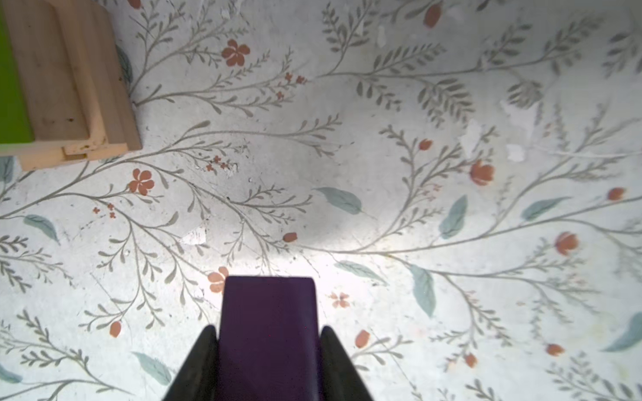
Guess how far the point at (360, 271) is from the lens. Roughly is fine.
18 centimetres

please estimate depth for the point at (90, 128)
Roughly is fine.
12 centimetres

What's the camera depth reading for the point at (150, 265)? Roughly is fine.
17 centimetres

Would the point at (30, 91) be more than 20 centimetres from the camera in this shot?
No

I want to know how far the point at (560, 172) is from the camera. Roughly is fine.
17 centimetres

Can you estimate how far the point at (150, 265) is from the point at (560, 172)? Roughly is fine.
23 centimetres

Camera-to-point at (39, 119) range? Roughly is fine.
10 centimetres

In this image, is the point at (510, 109) over 7 centimetres away from the camera?
Yes

